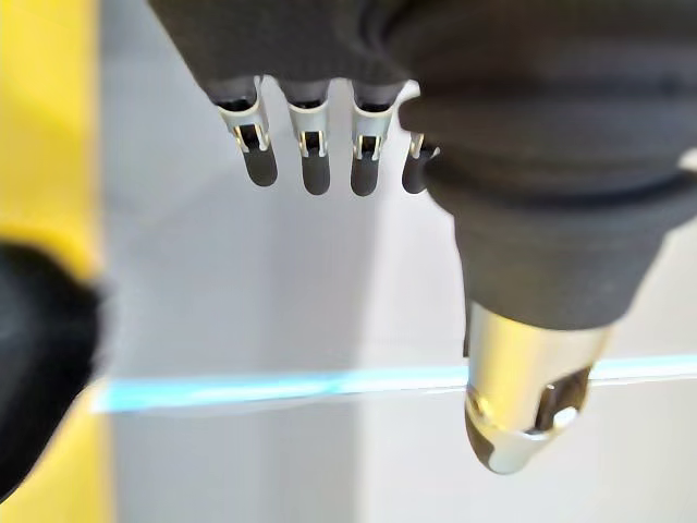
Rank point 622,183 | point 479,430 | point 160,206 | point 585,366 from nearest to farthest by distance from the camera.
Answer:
point 622,183 → point 585,366 → point 479,430 → point 160,206

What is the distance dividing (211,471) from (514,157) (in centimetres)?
65.2

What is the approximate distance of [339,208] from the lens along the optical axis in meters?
0.54

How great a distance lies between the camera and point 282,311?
0.54m

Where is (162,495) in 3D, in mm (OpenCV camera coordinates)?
(-317, 367, 531)

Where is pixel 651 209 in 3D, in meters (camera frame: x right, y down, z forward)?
(0.064, -0.013, 0.071)

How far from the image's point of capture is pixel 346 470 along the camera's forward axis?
1.903ft

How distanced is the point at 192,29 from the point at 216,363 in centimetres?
52.8

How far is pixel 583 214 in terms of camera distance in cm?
7.2

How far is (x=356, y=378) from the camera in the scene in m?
0.57

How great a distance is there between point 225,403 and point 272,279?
21.7cm

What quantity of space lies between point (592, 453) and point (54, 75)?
0.97 m

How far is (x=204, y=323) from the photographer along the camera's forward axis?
1.708 feet

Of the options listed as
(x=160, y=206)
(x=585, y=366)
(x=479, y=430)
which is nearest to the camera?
(x=585, y=366)

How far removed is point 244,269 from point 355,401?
0.29 meters

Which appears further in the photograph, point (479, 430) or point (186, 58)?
point (479, 430)

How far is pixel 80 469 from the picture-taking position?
0.22 meters

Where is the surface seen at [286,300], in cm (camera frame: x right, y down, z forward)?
(-11.7, 5.0, 53.9)

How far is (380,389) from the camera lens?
0.58 meters

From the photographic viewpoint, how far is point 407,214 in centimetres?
56.0

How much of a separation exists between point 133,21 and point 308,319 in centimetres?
50.8

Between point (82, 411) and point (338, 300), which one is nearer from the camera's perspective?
point (82, 411)
